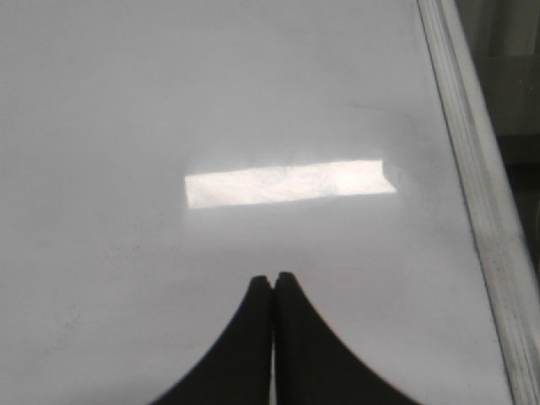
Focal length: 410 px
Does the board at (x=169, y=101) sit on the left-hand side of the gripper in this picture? yes
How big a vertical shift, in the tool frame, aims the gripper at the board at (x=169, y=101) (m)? 0.038m up in the tool frame.
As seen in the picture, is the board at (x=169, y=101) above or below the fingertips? In the picture, the board at (x=169, y=101) is above the fingertips.
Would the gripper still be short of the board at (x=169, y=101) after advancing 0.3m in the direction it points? no
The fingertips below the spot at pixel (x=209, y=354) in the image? No.
